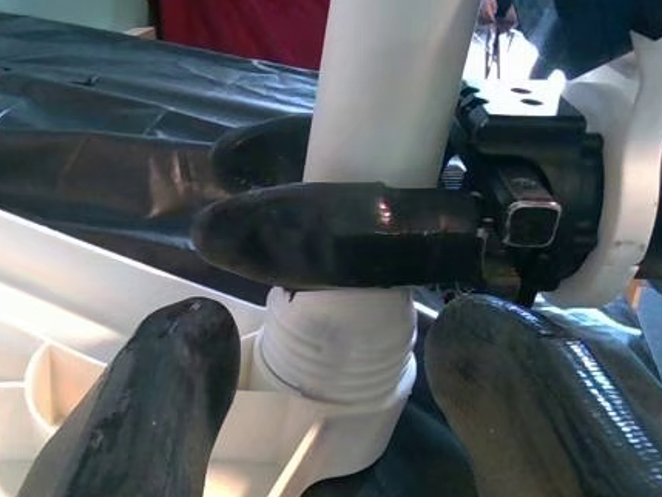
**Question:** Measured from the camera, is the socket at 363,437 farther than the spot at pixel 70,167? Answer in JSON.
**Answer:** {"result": false}

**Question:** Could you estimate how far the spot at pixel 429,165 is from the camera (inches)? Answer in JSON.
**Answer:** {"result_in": 6.1}

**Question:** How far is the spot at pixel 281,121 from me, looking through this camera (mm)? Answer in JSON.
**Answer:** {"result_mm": 194}

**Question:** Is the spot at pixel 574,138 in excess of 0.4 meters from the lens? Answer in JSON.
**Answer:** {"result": false}

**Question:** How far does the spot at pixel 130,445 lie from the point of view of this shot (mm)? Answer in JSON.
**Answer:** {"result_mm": 61}

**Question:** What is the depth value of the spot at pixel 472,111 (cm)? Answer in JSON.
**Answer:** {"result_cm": 16.1}

